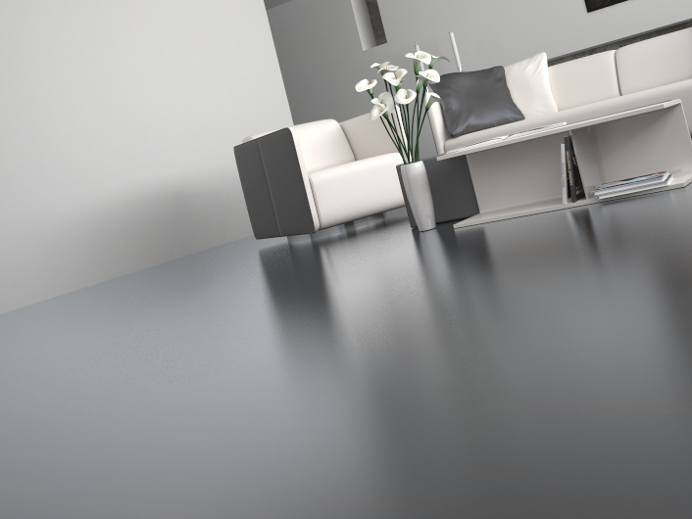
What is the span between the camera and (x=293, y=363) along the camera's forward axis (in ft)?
6.05

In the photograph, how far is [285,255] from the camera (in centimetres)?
447

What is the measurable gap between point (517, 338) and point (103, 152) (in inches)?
195

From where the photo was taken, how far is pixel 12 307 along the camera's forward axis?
538 cm

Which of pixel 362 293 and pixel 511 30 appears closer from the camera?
pixel 362 293

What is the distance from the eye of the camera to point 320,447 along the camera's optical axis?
1.26m

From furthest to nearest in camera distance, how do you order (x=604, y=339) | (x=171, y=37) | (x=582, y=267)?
1. (x=171, y=37)
2. (x=582, y=267)
3. (x=604, y=339)

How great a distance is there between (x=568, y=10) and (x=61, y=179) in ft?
14.9

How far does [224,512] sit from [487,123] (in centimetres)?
485

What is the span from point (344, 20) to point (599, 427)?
26.9ft

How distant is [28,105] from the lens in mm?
5589

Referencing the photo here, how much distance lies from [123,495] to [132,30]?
561cm

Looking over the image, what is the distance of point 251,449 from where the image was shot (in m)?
1.33

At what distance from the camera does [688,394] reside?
3.59 ft

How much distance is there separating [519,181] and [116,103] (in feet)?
11.4

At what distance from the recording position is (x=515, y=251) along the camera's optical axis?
8.62 ft

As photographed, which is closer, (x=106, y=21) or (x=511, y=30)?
(x=106, y=21)

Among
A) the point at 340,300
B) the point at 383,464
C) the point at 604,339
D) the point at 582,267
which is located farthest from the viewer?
the point at 340,300

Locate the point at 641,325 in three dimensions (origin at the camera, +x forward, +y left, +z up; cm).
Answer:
(145, -49, -11)

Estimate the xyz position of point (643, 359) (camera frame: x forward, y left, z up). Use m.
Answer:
(1.27, -0.43, -0.14)

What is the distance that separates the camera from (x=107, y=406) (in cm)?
189

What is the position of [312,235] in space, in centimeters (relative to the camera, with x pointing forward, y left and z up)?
(510, 20, 14)

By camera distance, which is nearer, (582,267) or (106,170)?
(582,267)
